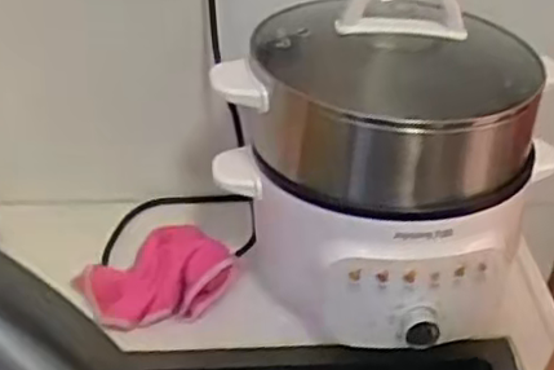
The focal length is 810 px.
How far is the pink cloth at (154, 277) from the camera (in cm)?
75.3
